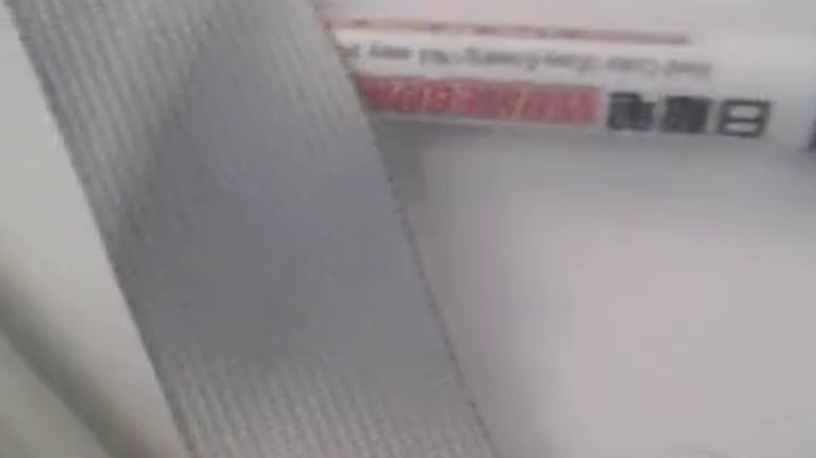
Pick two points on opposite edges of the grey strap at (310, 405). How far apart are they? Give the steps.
Physical size ~ 3.4 cm
Edge pixels: (192, 453), (449, 349)
Size in pixels = sqrt((449 - 192)**2 + (453 - 349)**2) = 277 px
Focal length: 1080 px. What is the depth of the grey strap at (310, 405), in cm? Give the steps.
Distance from the camera = focal length * physical size / size in pixels = 1080 * 3.4 / 277 = 13.3 cm
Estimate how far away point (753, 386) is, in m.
0.146
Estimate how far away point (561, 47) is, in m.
0.138
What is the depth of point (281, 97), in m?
0.137
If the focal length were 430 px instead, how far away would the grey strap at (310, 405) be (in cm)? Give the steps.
Distance from the camera = focal length * physical size / size in pixels = 430 * 3.4 / 277 = 5.3 cm
